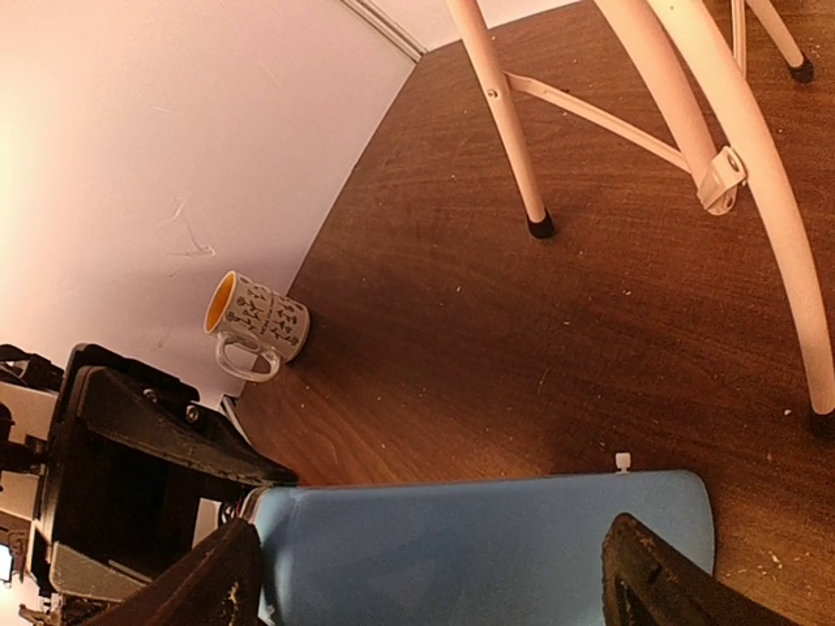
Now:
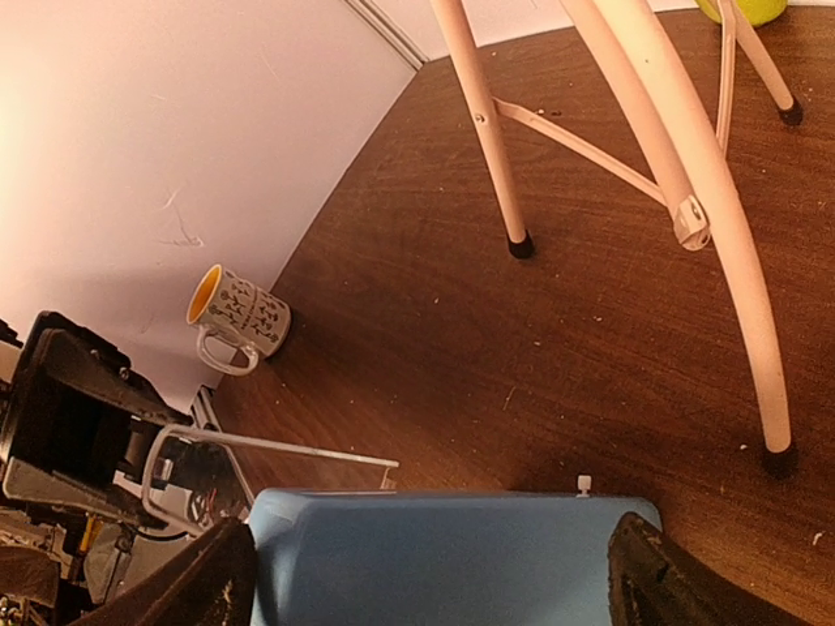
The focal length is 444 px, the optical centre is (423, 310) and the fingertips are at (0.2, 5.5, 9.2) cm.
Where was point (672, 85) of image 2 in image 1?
[700, 29]
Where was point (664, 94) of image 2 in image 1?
[692, 40]
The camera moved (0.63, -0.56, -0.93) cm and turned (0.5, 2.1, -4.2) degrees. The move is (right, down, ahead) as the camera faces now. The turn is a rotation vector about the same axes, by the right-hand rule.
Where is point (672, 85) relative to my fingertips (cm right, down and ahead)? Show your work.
Match in image 1: (700, 29)
Lens distortion: too large to triangulate
Estimated depth ≈ 9.4 cm
Right of the camera ≈ 6.5 cm
Down from the camera ≈ -5.9 cm
Offset = (right, down, depth) − fingertips = (6.5, -5.9, 9.4) − (0.2, 5.5, 9.2) = (6.3, -11.4, 0.2) cm
Is that point where the fingertips would close? no
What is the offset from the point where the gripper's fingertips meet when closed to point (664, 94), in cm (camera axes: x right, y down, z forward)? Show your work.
Match in image 1: (692, 40)
Lens distortion: too large to triangulate
Estimated depth ≈ 9.7 cm
Right of the camera ≈ 6.4 cm
Down from the camera ≈ -5.8 cm
Offset = (right, down, depth) − fingertips = (6.4, -5.8, 9.7) − (0.2, 5.5, 9.2) = (6.2, -11.3, 0.5) cm
Is that point where the fingertips would close? no
